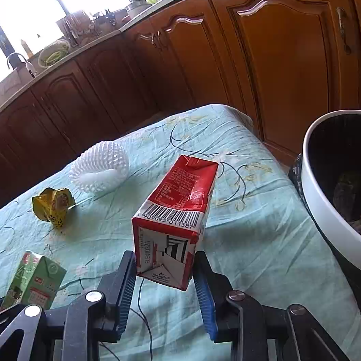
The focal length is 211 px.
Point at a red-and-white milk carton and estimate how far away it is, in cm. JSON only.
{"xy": [174, 217], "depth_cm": 10.3}
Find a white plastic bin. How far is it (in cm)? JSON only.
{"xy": [325, 203], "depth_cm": 11.5}
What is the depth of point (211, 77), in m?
0.728
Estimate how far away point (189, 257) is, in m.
0.104
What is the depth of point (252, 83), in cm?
57.0
